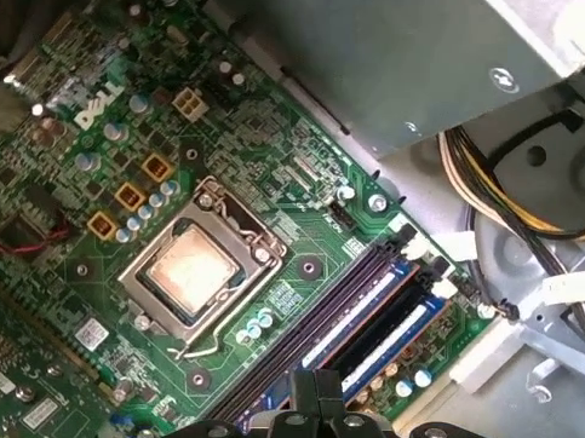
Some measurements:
camera to pixel (x=73, y=115) distance pls
Measure in metres. No need to be exact. Return JSON.
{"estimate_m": 0.22}

camera to the motherboard located at (x=119, y=128) distance pls
Measure in metres. No need to be exact. Return JSON.
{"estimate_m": 0.21}

camera to pixel (x=173, y=149) distance pls
Measure in metres. No need to be exact. Return JSON.
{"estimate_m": 0.22}

camera to pixel (x=339, y=120) distance pls
Measure in metres. No need to be exact. Return JSON.
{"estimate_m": 0.23}

camera to pixel (x=503, y=153) distance pls
Measure in metres. No need to be exact. Return JSON.
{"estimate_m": 0.23}

camera to pixel (x=320, y=430) distance pls
Measure in metres. No need to be exact. Return JSON.
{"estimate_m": 0.12}

Camera-to-pixel (x=309, y=130) range? Measure in metres. No need to be exact. Return JSON.
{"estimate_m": 0.22}

What's the depth of pixel (x=128, y=127) in this frame? Measure in metres. No need to be exact. Return JSON.
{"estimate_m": 0.22}

